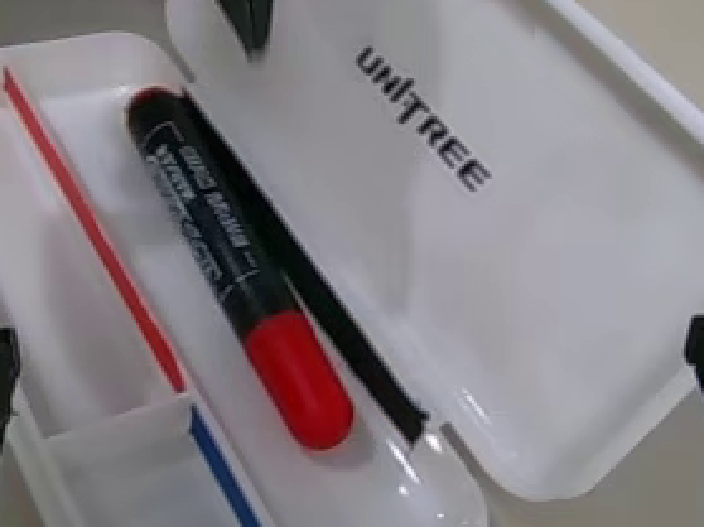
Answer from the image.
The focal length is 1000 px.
Along the camera's viewing axis, the surface at (150, 344) is twenty-five centimetres out.
Seen from the camera, the surface at (516, 276) lies at a depth of twenty-four centimetres.
Of the surface at (210, 107) and the surface at (379, 369), the one with the larger depth is the surface at (210, 107).
The distance between the lens and the surface at (145, 399) is twenty-four centimetres.
The photo places the surface at (399, 263) at a depth of twenty-six centimetres.
The camera is separated from the surface at (74, 278) by twenty-six centimetres.
